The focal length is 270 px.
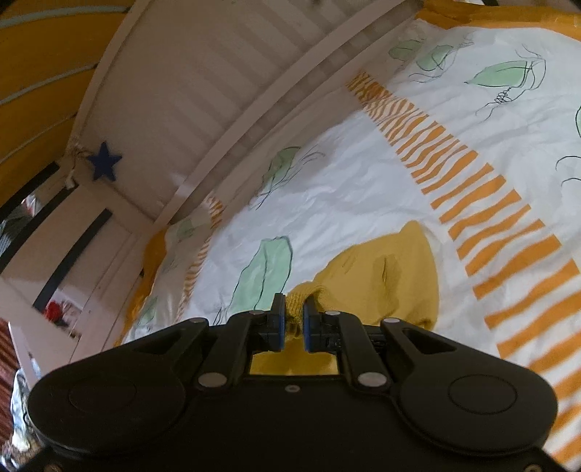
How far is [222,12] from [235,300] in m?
1.05

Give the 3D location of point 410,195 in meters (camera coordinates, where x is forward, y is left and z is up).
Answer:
(0.337, -0.155, 0.058)

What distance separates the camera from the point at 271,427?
43 mm

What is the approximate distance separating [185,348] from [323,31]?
110.5 centimetres

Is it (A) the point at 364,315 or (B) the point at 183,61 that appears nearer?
(A) the point at 364,315

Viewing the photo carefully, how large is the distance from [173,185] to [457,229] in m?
1.32

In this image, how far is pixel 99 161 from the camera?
1.14 m

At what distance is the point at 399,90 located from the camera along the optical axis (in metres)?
0.53

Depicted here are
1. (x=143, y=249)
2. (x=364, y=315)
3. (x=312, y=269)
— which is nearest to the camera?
(x=364, y=315)

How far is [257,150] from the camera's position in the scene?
106.5 cm

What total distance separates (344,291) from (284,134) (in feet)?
2.70

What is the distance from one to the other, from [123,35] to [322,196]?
1132 millimetres

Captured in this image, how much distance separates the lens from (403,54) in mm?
650

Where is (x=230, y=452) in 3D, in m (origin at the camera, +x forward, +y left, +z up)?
(0.036, 0.011, -0.038)

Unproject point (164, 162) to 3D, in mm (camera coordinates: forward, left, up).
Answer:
(1196, 642, 380)

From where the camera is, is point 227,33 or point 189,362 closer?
point 189,362

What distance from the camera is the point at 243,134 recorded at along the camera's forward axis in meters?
1.05

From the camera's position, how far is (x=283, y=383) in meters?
0.06

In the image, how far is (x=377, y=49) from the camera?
76.5 centimetres

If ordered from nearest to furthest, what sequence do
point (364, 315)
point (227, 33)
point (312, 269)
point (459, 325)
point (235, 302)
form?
point (459, 325) → point (364, 315) → point (312, 269) → point (235, 302) → point (227, 33)

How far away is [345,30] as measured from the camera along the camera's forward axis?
2.463 ft

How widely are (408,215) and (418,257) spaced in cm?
7.4

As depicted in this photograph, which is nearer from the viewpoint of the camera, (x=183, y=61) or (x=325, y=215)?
(x=325, y=215)
